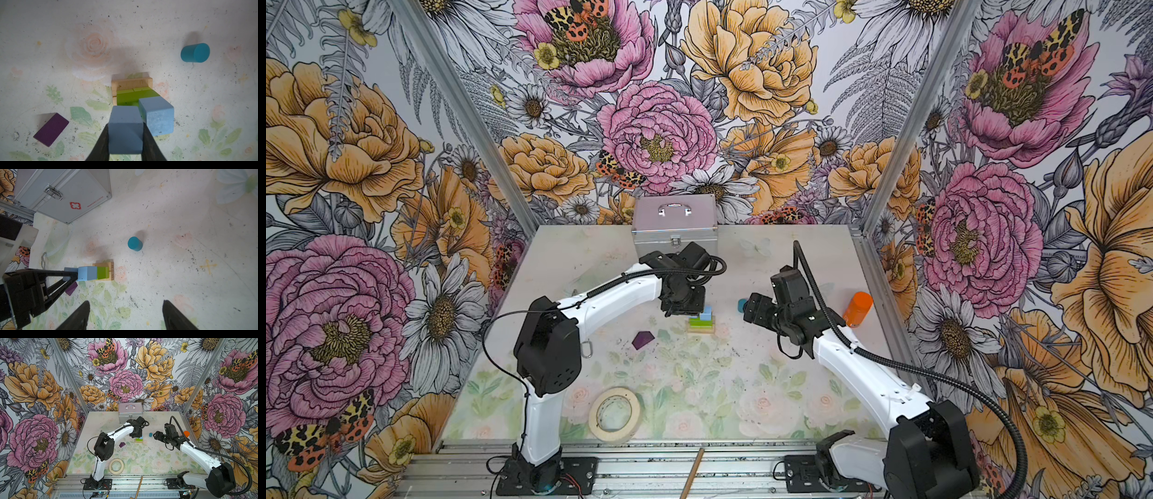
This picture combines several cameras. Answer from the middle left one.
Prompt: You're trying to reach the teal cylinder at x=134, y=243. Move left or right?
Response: Right

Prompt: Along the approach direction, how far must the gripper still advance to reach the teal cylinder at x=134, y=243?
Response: Approximately 5.6 in

